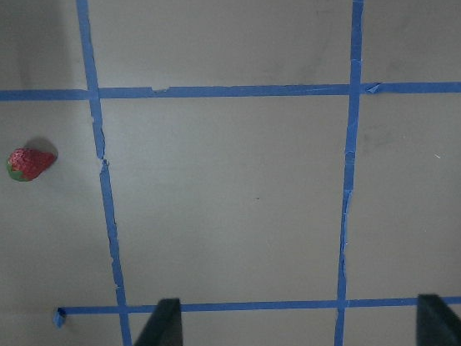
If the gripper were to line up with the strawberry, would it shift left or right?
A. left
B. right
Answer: A
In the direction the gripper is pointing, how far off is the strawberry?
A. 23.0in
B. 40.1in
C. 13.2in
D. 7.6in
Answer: D
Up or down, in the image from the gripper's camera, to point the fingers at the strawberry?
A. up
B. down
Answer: A
